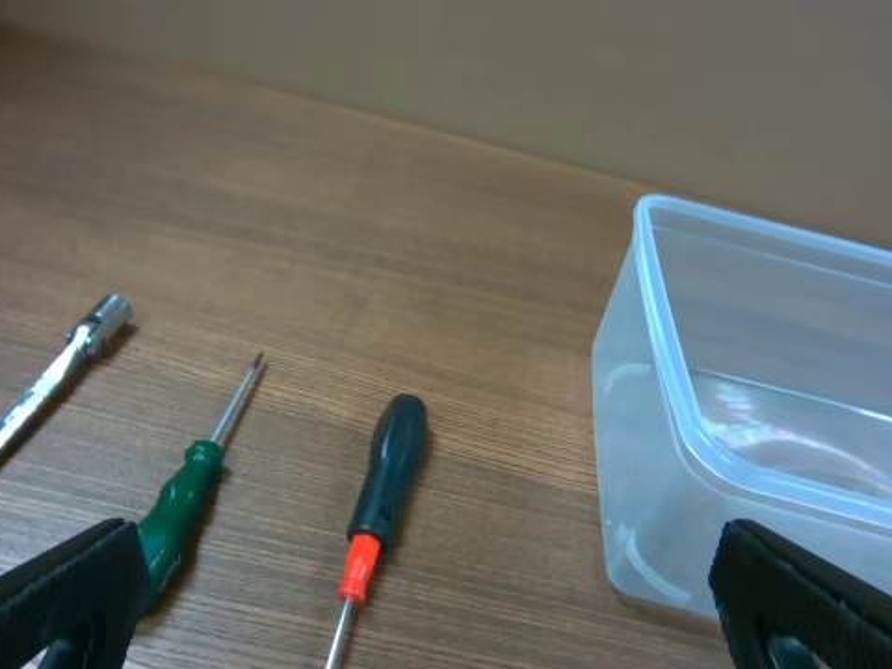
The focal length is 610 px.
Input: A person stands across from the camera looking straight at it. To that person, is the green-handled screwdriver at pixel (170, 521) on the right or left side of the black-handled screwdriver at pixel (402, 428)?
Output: right
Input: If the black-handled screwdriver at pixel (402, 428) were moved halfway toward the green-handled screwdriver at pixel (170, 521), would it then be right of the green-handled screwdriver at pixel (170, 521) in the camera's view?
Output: yes
